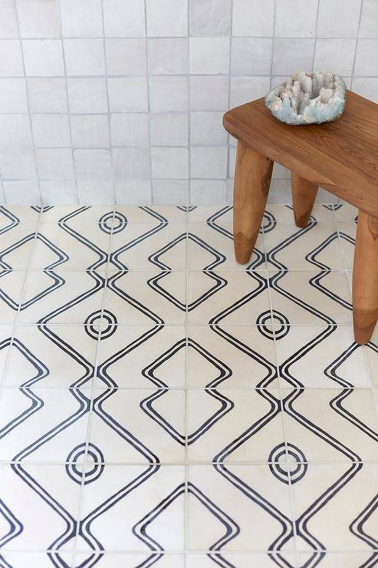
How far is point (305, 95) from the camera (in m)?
1.621
